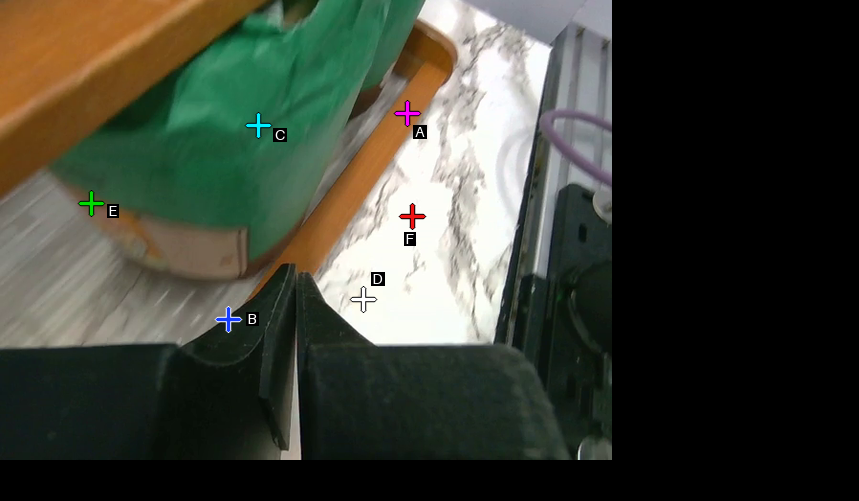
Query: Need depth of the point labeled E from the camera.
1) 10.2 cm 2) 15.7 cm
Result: 1) 10.2 cm
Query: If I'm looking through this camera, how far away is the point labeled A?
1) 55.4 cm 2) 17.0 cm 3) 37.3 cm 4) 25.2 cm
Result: 4) 25.2 cm
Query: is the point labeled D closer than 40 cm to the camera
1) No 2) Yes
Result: 2) Yes
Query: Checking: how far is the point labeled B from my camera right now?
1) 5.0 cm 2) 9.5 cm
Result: 2) 9.5 cm
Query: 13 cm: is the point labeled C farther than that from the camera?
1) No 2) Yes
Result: 1) No
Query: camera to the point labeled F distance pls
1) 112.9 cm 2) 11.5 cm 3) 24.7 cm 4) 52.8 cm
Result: 3) 24.7 cm
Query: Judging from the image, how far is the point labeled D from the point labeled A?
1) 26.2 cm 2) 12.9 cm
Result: 2) 12.9 cm
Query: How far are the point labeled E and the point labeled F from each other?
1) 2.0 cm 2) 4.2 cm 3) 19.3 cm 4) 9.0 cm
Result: 3) 19.3 cm
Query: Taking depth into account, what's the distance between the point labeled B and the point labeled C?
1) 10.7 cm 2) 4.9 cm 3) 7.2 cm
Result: 2) 4.9 cm
